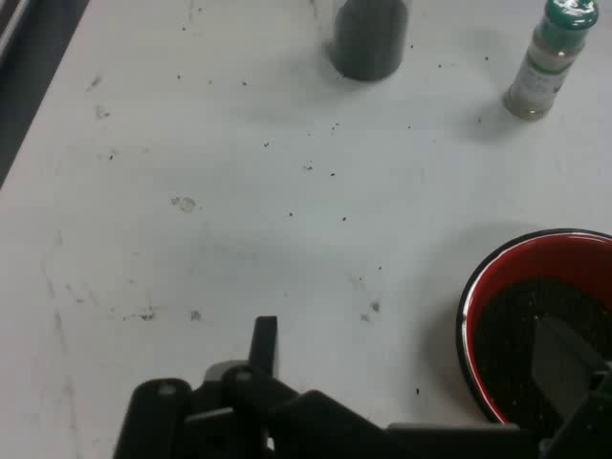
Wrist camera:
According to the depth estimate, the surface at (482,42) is 53.4 cm from the camera.
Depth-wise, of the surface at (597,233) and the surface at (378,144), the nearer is the surface at (597,233).
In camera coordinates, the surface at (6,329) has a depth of 42.1 cm.
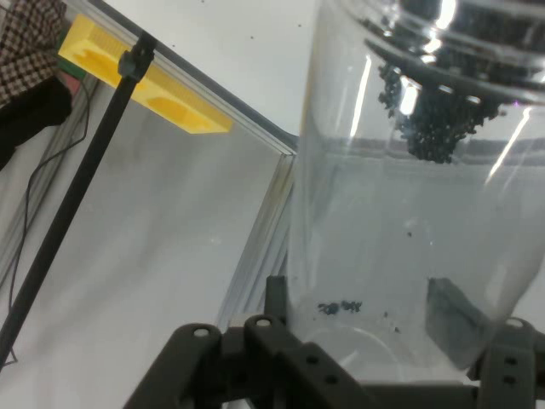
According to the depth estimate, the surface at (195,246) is 126.1 cm from the camera.
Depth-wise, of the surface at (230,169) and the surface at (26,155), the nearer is the surface at (230,169).
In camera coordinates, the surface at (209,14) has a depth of 55.9 cm.
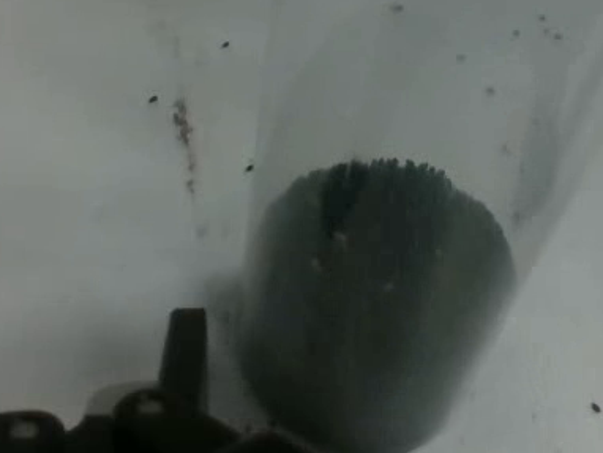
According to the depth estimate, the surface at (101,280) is 26.9 cm from the camera.
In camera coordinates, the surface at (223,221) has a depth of 28.6 cm.
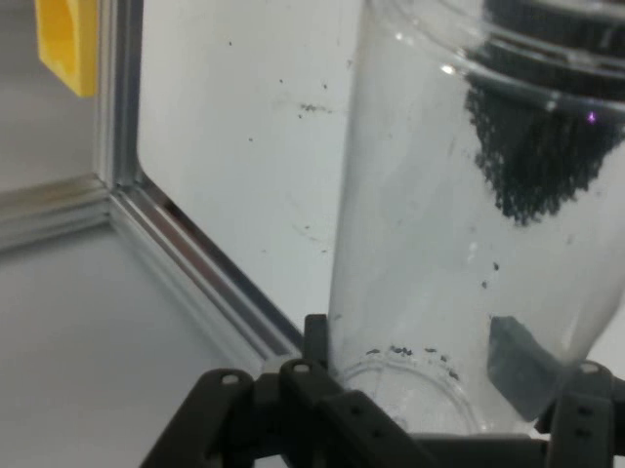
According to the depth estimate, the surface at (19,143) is 109.4 cm from the camera.
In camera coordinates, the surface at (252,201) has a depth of 59.3 cm.
